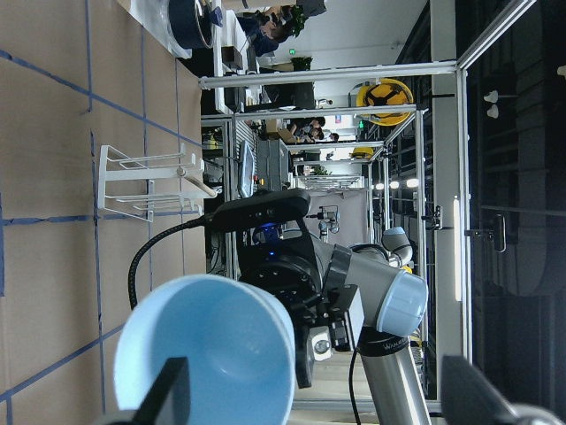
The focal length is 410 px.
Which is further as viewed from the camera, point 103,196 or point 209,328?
point 103,196

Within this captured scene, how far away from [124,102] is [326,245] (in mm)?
675

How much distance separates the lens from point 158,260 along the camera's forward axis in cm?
108.5

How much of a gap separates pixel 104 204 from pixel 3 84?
0.299 metres

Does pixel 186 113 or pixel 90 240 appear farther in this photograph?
pixel 186 113

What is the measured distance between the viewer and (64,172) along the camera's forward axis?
2.295 ft

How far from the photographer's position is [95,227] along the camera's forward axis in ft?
2.610

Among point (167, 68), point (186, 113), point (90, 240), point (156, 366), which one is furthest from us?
point (186, 113)

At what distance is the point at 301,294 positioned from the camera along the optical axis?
0.316 metres

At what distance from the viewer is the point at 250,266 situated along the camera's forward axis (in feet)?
1.092

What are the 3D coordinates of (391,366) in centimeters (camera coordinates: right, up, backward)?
(12.7, -18.8, -49.9)

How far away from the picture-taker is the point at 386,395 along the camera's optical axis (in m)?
0.526

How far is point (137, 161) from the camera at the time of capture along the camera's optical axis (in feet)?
3.098

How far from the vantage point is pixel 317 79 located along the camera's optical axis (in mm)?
1445

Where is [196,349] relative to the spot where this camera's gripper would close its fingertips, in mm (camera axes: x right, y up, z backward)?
(-55, -7, -36)

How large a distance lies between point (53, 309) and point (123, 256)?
24.0cm

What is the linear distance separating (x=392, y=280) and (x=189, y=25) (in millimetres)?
1024

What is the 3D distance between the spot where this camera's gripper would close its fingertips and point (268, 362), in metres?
0.042

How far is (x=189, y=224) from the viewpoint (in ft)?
1.216

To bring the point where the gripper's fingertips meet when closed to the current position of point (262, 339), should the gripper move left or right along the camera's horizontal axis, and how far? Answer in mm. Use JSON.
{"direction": "left", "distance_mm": 24}

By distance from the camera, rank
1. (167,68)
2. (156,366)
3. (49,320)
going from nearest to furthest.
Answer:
(156,366) < (49,320) < (167,68)

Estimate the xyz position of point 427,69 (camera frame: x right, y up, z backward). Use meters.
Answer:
(0.471, 0.477, -1.368)

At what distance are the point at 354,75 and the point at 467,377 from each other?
1.422 metres

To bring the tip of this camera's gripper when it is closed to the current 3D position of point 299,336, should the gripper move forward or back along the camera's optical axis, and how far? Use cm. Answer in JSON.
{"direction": "forward", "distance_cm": 9.0}

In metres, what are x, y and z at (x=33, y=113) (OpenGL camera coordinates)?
(-0.391, 0.152, -0.629)

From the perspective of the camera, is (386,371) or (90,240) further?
(90,240)

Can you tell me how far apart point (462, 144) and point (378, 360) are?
110.2 cm
